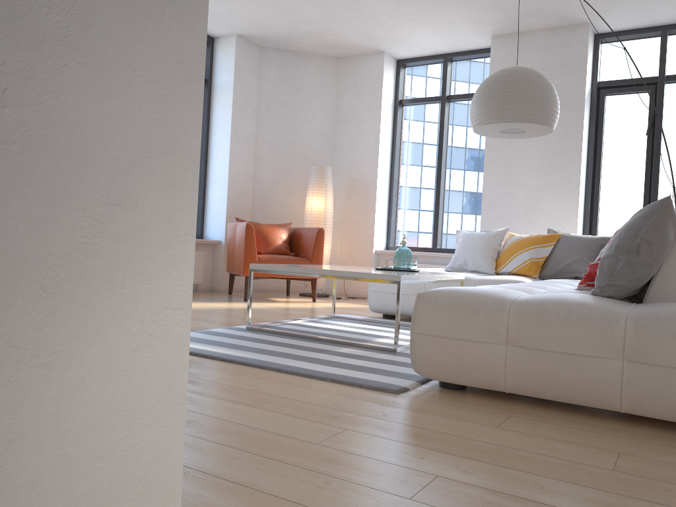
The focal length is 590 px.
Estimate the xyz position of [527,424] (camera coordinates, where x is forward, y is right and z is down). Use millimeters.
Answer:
(2036, 660, 593)

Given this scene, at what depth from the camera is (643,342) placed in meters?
2.04

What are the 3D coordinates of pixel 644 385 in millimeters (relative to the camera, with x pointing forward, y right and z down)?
(2038, 1068, 458)

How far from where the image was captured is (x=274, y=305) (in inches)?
220

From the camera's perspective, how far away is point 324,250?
22.6 ft

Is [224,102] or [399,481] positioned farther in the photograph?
[224,102]

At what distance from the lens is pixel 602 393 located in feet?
6.94

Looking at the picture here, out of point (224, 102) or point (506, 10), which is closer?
point (506, 10)

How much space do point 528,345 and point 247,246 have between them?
3.95 metres

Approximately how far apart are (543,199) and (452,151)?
1.43m

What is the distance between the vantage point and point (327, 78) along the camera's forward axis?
7382 mm

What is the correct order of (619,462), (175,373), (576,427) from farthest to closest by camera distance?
(576,427), (619,462), (175,373)

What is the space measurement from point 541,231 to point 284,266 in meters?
3.44

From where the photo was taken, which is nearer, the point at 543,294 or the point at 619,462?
the point at 619,462

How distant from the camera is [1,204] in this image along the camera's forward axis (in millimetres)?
577

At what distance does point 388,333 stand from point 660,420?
2018mm

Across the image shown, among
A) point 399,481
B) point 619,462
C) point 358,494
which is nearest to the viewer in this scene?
point 358,494

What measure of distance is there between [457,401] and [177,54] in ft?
6.19

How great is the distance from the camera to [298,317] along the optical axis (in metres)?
4.79

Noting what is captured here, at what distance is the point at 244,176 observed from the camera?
23.1 feet

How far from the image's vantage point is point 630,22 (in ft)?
19.1

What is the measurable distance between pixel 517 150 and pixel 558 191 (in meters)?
0.62

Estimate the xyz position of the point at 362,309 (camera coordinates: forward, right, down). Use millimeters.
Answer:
(5684, 234, 548)
